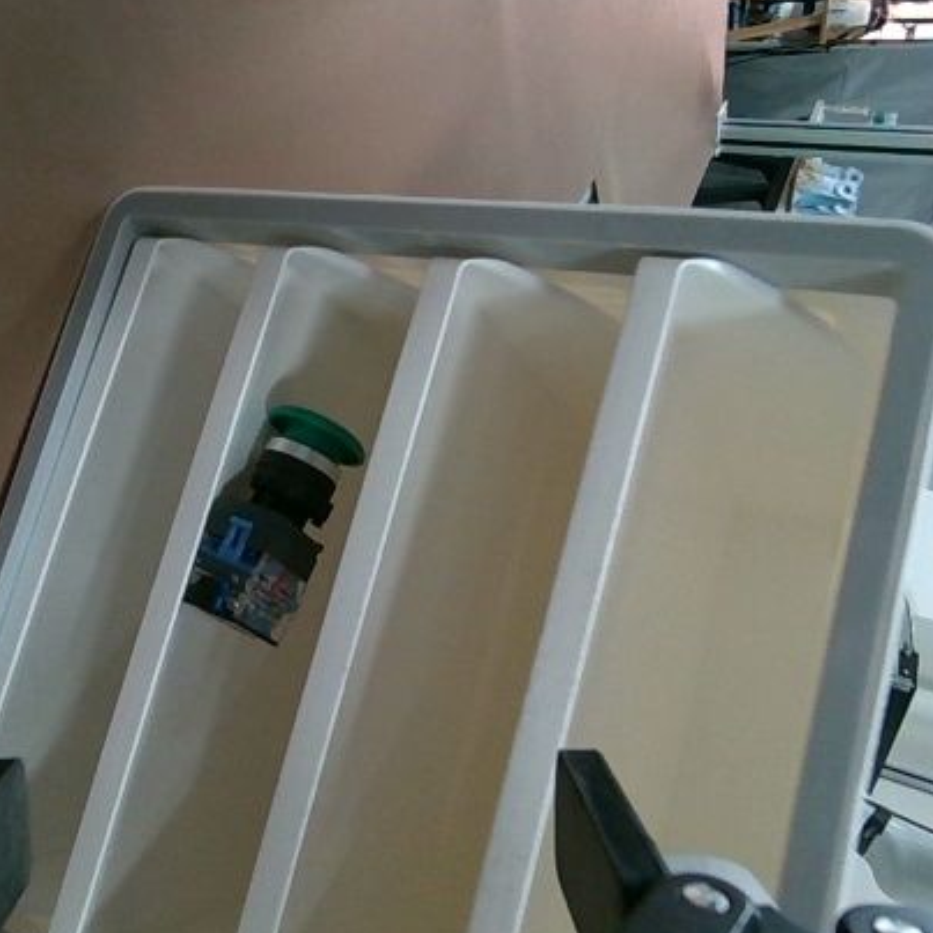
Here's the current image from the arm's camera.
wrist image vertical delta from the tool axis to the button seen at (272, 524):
up 0.02 meters
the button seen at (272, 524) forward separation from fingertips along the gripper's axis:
0.14 meters
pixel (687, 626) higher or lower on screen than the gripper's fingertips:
higher
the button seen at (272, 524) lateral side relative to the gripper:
left
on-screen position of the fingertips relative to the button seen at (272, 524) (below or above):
below
